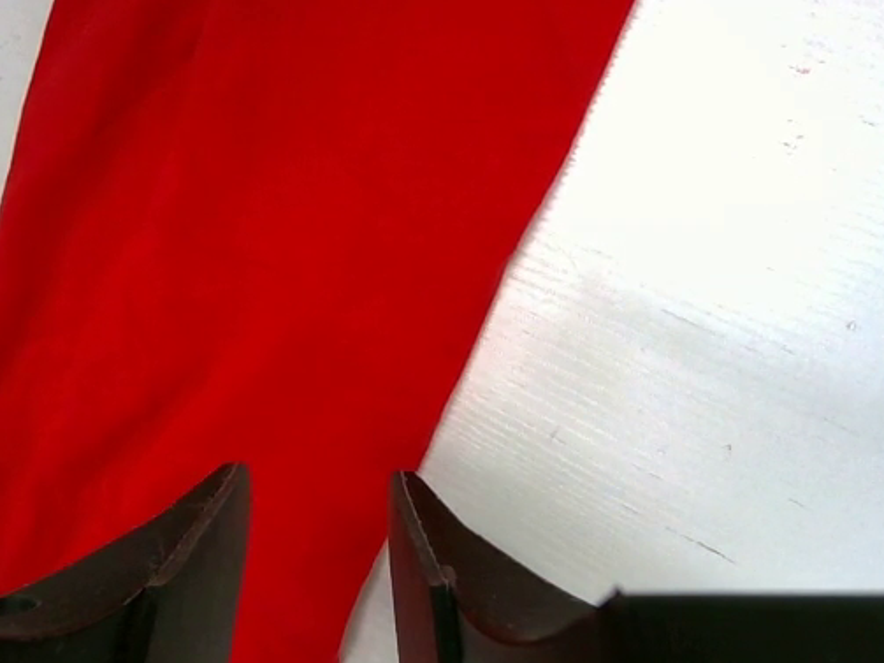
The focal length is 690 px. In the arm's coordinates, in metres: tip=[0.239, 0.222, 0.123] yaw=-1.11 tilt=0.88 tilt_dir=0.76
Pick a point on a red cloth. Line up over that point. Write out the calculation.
Red cloth: pixel (280, 182)
Where the gripper would land: (430, 440)
Error right in the picture ≈ -0.056 m
Error up in the picture ≈ 0.096 m
Picture right, in the arm's axes = (cos(yaw), sin(yaw)) = (cos(-1.11), sin(-1.11)) = (0.445, -0.896)
Picture up, in the arm's axes = (-sin(yaw), cos(yaw)) = (0.896, 0.445)
Move = error right × picture right + error up × picture up = -0.056 × (0.445, -0.896) + 0.096 × (0.896, 0.445) = (0.061, 0.093) m
New position = tip + move = (0.239, 0.222) + (0.061, 0.093) = (0.300, 0.315) m
Distance to move = √(0.061² + 0.093²) = 0.111 m
Already lined up (within 0.02 m)? 0.111 ≥ 0.02, so no
